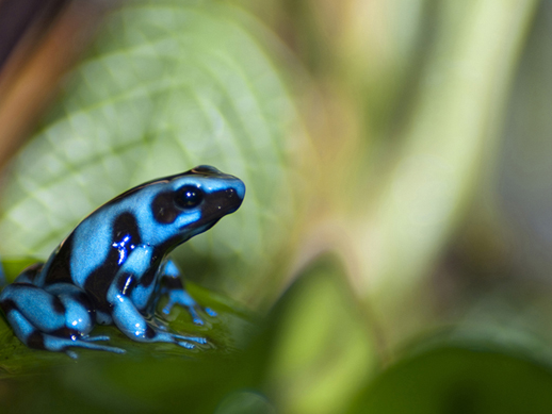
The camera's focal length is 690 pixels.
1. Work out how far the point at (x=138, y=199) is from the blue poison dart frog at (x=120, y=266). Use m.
0.008 m
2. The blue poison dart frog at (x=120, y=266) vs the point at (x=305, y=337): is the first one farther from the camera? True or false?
true
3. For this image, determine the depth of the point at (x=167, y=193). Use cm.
8.3 cm
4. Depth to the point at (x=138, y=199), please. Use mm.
83 mm
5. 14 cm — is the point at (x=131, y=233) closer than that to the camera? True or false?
true
